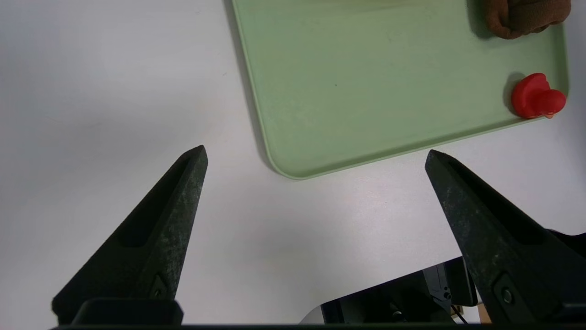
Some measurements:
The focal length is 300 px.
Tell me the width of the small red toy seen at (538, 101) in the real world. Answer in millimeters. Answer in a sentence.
Width-wise, the small red toy seen at (538, 101) comes in at 52 millimeters.

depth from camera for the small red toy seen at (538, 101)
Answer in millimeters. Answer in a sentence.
The camera's distance to the small red toy seen at (538, 101) comes out to 329 millimeters.

